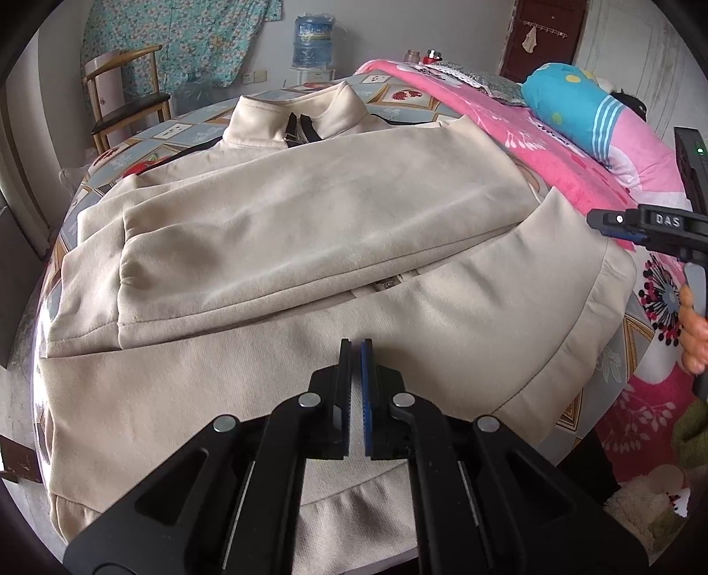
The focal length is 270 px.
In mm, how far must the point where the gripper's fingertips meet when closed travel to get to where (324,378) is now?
39

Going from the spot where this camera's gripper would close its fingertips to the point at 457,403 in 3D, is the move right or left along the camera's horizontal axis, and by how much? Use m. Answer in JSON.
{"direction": "right", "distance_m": 0.048}

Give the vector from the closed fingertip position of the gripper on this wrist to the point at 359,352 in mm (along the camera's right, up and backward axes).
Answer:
(2, 1, 5)

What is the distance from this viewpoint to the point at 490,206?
0.645ft

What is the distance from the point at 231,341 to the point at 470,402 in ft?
0.390

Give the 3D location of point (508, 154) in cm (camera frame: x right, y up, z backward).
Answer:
(21.9, 18.2, -31.4)

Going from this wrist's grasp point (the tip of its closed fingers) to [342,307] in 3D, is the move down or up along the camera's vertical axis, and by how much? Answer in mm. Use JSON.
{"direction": "up", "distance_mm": 21}

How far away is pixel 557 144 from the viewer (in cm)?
44.6

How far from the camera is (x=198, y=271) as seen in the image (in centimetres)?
14.7

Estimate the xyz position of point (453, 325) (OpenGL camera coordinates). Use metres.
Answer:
(0.053, -0.024, -0.140)

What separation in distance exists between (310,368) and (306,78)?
187.4cm

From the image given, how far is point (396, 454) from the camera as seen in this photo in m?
0.066

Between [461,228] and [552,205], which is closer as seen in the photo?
[461,228]

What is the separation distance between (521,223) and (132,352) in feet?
0.967

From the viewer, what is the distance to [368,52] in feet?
5.055

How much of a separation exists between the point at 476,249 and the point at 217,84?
1923 mm

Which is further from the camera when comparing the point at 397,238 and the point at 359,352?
the point at 397,238

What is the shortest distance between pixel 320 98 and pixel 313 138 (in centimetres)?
9.7

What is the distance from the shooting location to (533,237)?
0.644 feet

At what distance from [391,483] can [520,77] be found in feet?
11.086

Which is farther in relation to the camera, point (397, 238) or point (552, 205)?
point (552, 205)

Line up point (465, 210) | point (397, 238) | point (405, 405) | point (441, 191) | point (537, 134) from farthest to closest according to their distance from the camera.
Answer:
point (537, 134) → point (441, 191) → point (465, 210) → point (397, 238) → point (405, 405)

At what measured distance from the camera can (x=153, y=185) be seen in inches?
8.31

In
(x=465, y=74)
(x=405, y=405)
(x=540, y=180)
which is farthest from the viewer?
(x=465, y=74)

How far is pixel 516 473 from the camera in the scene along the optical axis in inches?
1.91

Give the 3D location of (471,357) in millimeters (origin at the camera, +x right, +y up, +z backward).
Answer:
(60, -39, -129)

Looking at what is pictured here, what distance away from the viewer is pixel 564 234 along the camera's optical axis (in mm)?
195
